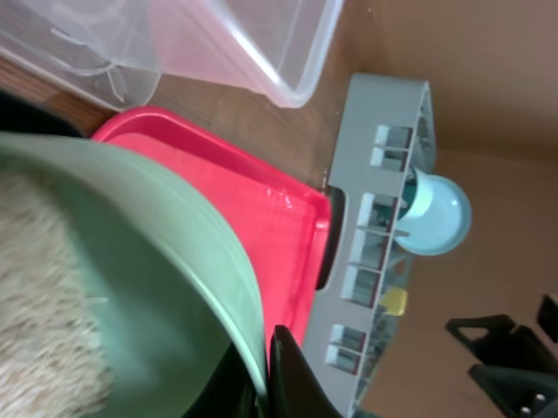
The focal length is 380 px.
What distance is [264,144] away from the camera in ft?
1.127

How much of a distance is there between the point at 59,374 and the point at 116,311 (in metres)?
0.023

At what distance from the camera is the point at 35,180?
0.096m

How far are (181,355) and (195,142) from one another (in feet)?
0.509

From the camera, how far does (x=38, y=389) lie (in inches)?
4.05

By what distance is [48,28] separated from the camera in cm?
14.7

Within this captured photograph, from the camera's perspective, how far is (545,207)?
0.921 metres

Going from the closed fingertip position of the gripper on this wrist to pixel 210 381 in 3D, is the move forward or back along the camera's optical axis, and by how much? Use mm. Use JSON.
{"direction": "back", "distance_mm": 30}

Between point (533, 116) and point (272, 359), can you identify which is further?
point (533, 116)

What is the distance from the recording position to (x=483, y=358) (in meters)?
0.459

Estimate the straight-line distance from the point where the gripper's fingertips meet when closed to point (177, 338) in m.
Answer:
0.029

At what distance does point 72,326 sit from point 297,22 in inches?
5.16

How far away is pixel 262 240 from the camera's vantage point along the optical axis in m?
0.373

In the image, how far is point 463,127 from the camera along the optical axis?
869 millimetres

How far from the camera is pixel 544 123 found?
2.507 feet

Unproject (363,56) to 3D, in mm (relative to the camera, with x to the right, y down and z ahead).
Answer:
(123, -224, 555)

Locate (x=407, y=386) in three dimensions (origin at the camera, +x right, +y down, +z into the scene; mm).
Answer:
(352, 487, 1040)

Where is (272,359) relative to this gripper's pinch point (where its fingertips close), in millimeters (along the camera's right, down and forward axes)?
(3, -4, -21)

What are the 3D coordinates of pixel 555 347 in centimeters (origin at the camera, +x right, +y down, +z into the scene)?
(29.9, 15.1, 41.4)

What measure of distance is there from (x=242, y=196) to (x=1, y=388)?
232mm

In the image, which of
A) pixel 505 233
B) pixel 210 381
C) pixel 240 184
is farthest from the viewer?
pixel 505 233

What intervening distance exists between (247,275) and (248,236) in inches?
10.10

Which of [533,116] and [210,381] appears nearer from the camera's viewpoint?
[210,381]

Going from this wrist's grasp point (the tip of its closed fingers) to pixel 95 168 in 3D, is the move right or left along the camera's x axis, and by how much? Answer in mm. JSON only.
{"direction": "left", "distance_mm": 35}

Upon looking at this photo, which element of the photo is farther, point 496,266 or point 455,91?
point 496,266

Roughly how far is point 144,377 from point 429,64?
0.725 metres

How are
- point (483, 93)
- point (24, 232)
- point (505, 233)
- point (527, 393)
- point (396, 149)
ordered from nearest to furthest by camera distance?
point (24, 232) < point (527, 393) < point (396, 149) < point (483, 93) < point (505, 233)
